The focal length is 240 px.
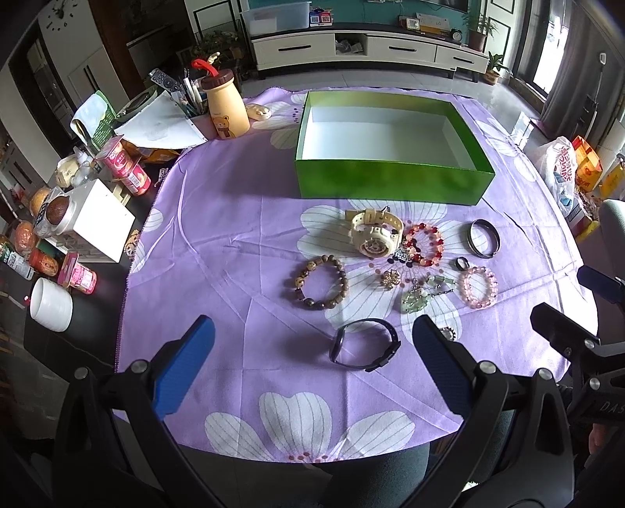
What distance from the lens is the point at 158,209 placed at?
36.1cm

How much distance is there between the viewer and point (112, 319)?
270mm

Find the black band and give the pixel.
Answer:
[365, 344]

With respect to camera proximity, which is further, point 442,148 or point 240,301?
point 442,148

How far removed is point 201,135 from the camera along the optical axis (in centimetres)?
39.6

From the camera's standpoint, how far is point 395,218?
28.7 cm

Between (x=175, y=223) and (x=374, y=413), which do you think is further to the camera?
(x=175, y=223)

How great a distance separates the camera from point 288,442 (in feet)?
0.620

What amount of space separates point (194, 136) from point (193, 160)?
0.162 ft

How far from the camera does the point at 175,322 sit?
0.263m

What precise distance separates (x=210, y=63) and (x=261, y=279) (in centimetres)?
42.8

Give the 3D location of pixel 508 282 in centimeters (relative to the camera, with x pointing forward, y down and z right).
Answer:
(24.9, 4.9, 27.2)

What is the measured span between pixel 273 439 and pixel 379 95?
534mm

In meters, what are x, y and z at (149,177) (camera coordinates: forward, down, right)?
(0.414, -0.151, -0.350)

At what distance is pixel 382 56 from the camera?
54.15 inches

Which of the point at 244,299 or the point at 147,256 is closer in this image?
the point at 244,299

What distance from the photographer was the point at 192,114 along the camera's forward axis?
1.274ft

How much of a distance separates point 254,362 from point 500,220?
0.405 metres
